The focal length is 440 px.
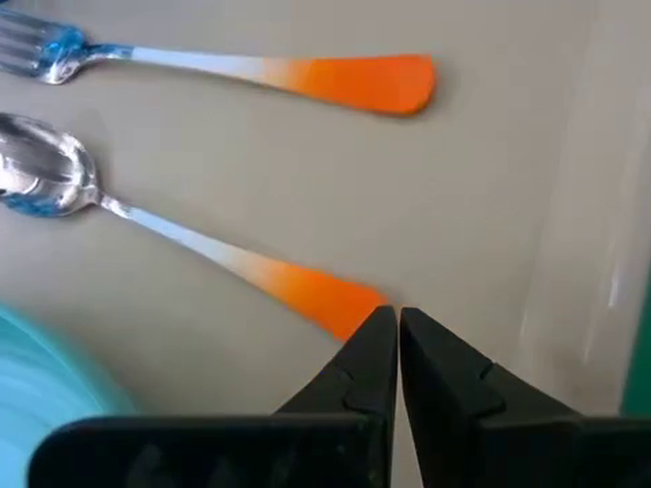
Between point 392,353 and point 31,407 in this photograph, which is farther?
point 31,407

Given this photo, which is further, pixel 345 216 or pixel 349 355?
pixel 345 216

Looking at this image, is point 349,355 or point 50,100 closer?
point 349,355

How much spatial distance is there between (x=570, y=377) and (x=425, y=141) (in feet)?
0.264

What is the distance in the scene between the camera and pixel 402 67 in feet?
0.456

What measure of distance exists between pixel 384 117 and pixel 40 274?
0.459 ft

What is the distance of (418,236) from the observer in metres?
0.133

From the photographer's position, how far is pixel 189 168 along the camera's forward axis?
0.526 ft

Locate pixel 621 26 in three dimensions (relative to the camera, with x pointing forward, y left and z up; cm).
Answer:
(12.5, -8.9, 6.5)

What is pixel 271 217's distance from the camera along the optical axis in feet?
0.486

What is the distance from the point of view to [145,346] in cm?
15.4

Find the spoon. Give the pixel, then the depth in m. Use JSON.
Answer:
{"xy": [125, 210], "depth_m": 0.165}

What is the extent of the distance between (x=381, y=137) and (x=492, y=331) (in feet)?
0.226

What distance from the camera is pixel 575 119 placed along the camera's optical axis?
123 millimetres

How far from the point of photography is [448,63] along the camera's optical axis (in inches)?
5.43

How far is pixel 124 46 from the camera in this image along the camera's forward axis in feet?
0.567

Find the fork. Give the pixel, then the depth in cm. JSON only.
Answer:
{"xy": [247, 68], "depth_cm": 15.7}

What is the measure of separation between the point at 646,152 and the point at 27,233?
215 mm

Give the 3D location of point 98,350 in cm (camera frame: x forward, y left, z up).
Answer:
(15.9, 7.9, -3.7)
